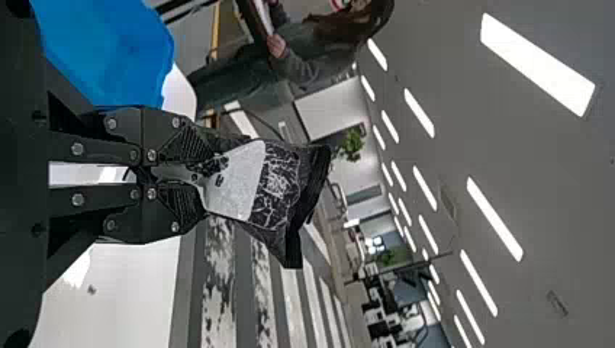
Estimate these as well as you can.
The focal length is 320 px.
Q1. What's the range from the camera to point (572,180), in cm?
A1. 250.8cm

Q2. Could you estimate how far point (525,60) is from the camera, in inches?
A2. 97.2in

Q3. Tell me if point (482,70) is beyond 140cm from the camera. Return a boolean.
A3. True

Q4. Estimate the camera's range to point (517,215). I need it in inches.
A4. 137.6in

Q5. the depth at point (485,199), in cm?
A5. 410.6cm

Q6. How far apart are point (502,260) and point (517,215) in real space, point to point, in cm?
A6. 101.3cm

